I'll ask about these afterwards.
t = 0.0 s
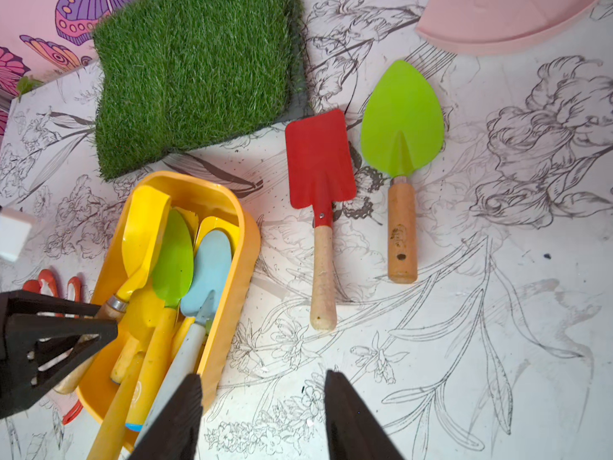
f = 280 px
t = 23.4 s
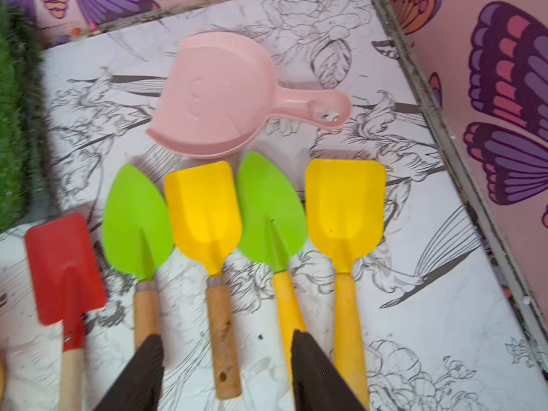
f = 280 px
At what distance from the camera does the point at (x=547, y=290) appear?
31.9 cm
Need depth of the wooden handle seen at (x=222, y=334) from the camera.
23.6 cm
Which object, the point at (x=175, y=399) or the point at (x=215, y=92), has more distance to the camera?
the point at (x=215, y=92)
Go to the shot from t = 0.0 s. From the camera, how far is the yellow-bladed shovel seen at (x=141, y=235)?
26.3 cm
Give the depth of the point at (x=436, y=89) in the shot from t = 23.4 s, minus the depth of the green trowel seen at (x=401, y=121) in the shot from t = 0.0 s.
8.5 cm
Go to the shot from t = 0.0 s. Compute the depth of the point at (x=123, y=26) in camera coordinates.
39.3 cm
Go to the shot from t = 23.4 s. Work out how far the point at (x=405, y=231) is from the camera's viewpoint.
29.7 cm
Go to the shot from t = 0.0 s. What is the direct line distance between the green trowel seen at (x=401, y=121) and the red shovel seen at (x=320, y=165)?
8.3 cm
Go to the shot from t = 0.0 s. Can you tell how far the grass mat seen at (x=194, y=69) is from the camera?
35.7 cm
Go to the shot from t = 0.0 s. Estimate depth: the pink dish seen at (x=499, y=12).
28.8 cm
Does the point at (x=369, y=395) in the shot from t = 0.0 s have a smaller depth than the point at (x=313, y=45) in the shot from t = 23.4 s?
yes
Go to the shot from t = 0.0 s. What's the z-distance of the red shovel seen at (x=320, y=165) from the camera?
29.9 cm
